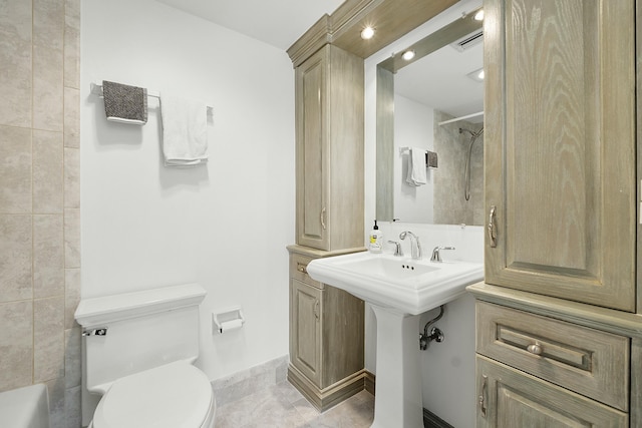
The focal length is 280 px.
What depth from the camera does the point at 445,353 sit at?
1.51m

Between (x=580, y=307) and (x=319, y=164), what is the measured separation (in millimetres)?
1443

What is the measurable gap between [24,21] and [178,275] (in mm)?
1428

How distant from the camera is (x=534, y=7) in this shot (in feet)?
2.77

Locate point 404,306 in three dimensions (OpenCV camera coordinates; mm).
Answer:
(301, 332, 1005)

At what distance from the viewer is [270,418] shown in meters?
1.67

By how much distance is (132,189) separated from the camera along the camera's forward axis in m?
1.55

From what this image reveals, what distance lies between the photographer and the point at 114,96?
1.43 meters

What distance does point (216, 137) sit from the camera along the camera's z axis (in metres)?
1.80

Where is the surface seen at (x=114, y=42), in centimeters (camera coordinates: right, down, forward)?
(-110, -92, 149)

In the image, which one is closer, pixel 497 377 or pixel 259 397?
pixel 497 377

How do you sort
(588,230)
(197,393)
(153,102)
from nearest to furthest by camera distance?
(588,230) → (197,393) → (153,102)

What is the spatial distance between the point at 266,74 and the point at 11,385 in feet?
7.21

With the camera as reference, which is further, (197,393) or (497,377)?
(197,393)

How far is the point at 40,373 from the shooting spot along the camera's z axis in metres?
1.35

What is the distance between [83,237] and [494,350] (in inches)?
74.4

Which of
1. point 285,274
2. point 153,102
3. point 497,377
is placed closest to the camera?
point 497,377

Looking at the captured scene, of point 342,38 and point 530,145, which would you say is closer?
point 530,145

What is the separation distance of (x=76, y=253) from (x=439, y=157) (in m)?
2.01

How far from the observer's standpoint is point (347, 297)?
6.17ft

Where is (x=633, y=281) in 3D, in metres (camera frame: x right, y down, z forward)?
(0.78, 0.17, 0.69)

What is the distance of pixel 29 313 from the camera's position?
133 centimetres

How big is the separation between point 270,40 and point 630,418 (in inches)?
95.5
